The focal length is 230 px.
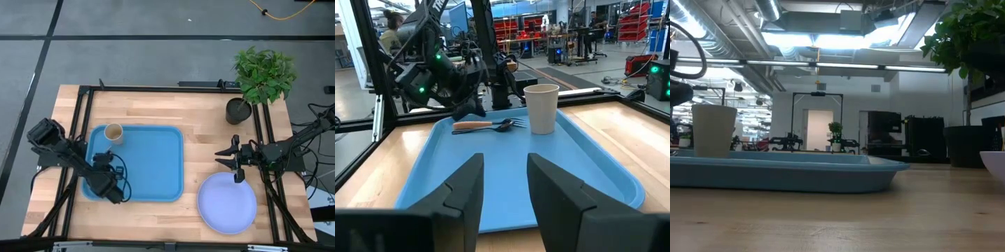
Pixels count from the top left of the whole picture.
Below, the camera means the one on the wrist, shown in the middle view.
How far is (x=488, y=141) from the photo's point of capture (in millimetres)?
534

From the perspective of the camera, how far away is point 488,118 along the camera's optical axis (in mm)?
649

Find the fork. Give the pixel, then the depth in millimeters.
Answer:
(483, 124), 608 millimeters

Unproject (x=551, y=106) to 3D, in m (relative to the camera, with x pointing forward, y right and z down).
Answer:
(0.511, 0.106, -0.043)

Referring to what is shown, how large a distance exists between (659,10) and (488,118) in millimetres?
5171

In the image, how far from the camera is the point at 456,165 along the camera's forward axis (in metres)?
0.45

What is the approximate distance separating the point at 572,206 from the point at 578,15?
5355mm

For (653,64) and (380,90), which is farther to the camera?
(653,64)

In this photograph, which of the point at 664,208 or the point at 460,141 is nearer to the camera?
the point at 664,208

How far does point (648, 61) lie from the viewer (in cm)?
348.2

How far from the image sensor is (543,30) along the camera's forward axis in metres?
4.76

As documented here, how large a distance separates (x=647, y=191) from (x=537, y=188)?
32.0 centimetres

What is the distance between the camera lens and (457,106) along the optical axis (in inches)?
21.01

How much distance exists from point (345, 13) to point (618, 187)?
5.14m

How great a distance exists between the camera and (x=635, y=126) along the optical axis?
0.54m

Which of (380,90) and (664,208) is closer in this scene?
(664,208)

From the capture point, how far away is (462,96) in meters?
0.54

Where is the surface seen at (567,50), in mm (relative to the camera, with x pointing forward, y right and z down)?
(4710, 1306, -1533)
